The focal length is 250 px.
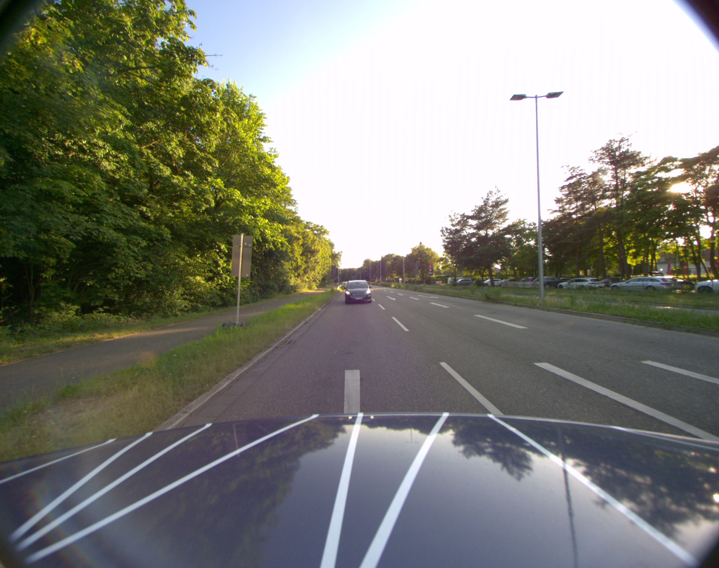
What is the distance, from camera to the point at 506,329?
26.2 feet

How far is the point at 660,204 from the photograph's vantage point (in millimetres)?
29027

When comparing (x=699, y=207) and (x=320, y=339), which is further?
(x=699, y=207)

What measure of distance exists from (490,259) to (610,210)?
697 inches

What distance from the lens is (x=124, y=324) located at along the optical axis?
344 inches

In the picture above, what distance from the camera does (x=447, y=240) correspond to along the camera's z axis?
41.3 m

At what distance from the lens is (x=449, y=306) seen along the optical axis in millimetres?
15068

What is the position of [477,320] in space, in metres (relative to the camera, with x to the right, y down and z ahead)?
(4.44, 1.29, 9.62)

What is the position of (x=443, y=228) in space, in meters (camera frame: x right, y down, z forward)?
(12.76, -9.10, 39.22)

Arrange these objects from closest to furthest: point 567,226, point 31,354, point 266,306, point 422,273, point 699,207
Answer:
point 31,354 < point 266,306 < point 699,207 < point 567,226 < point 422,273

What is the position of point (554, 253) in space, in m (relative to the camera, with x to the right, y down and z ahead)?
(38.08, -6.46, 49.72)

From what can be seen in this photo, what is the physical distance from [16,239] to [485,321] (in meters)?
13.0

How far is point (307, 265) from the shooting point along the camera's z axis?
35.7 m

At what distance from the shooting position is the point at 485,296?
15362 mm

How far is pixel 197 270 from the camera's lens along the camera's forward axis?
12.5 meters

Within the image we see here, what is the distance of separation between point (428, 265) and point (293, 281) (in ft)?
180

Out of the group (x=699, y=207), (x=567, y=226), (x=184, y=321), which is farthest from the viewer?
(x=567, y=226)

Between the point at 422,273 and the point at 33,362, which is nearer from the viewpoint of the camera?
the point at 33,362

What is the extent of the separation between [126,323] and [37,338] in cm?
201

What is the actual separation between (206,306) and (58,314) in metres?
5.65

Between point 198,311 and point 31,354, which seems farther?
point 198,311

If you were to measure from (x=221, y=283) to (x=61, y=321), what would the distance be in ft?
22.4

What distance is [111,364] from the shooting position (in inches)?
203
